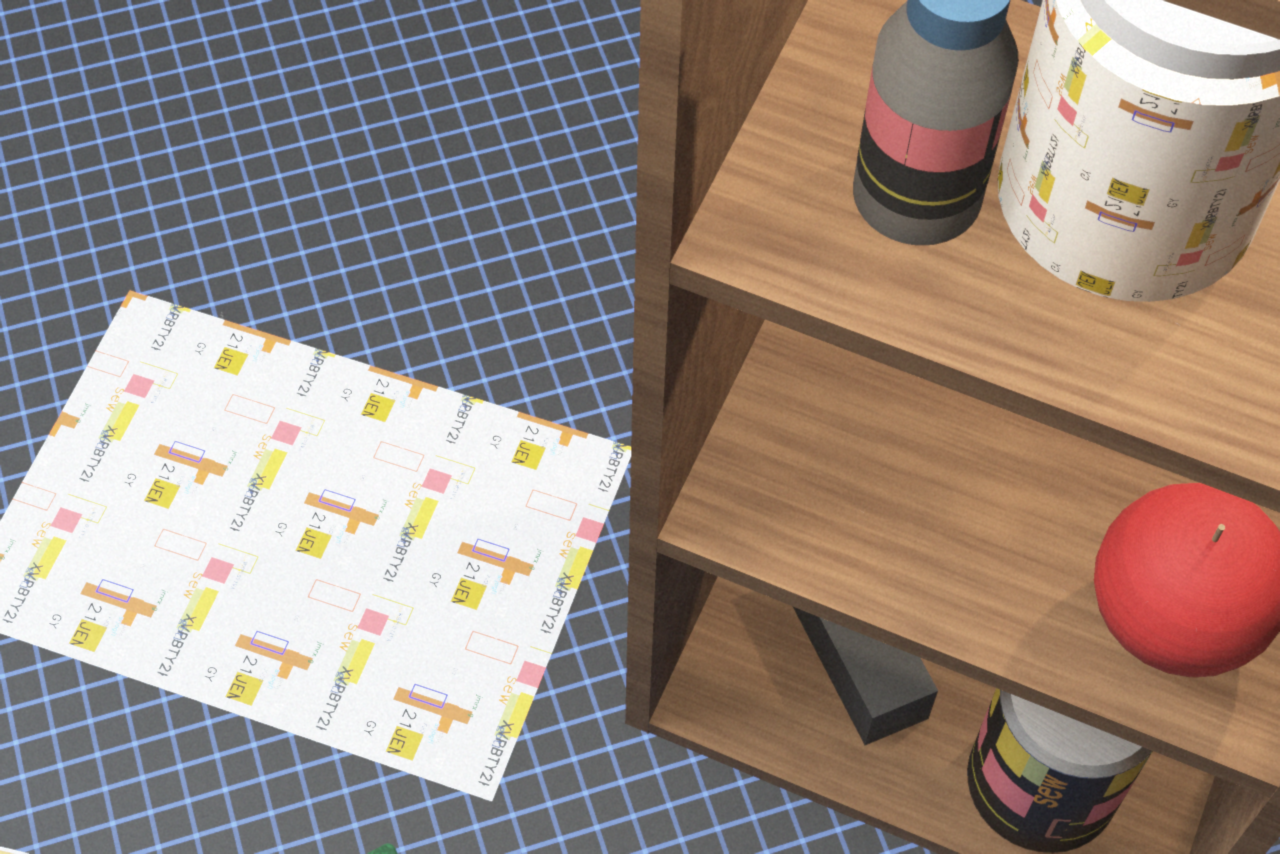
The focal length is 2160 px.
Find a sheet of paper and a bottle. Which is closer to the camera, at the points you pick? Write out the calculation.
Sheet of paper: pixel (306, 541), depth ≈ 112.6 cm
Bottle: pixel (934, 118), depth ≈ 66.0 cm
Comparison: 66.0 < 112.6
Answer: bottle
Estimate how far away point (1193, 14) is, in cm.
60.3
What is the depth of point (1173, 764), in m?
1.059
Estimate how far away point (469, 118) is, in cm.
126.4
